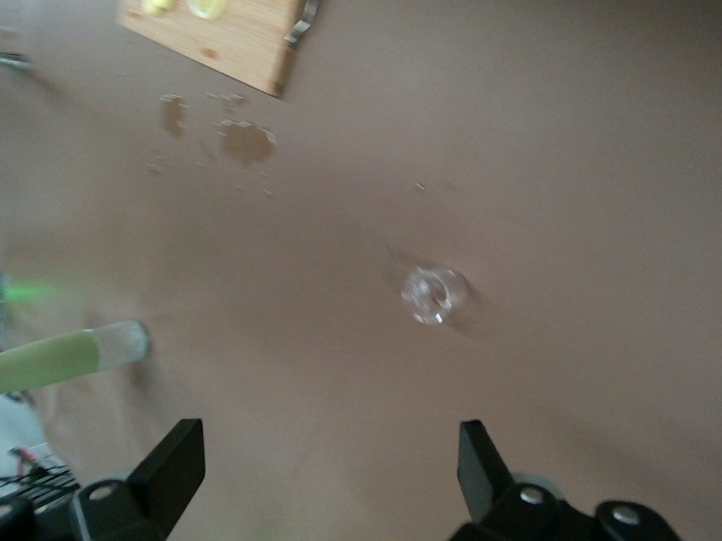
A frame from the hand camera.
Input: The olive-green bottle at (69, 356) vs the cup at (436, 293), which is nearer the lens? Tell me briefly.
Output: The cup, by the look of it.
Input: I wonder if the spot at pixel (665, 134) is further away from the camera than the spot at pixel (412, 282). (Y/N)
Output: N
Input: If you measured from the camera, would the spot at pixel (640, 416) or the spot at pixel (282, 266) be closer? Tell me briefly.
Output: the spot at pixel (640, 416)
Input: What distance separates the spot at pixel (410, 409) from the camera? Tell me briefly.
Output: It's 505 millimeters away.
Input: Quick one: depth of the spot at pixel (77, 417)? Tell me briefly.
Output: Around 913 millimeters.
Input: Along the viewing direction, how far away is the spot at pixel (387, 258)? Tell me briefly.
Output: Approximately 498 millimeters.
